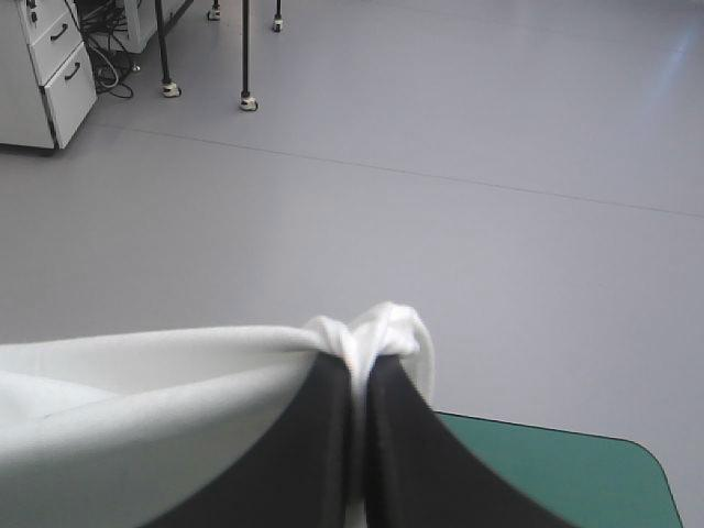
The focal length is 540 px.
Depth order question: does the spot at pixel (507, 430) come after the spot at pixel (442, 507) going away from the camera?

yes

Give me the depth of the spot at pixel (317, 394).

94 mm

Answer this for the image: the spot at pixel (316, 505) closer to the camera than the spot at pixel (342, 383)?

yes

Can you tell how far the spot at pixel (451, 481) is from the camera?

69 mm

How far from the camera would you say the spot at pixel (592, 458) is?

538 mm

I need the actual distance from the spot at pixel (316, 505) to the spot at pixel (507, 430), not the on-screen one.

536 mm

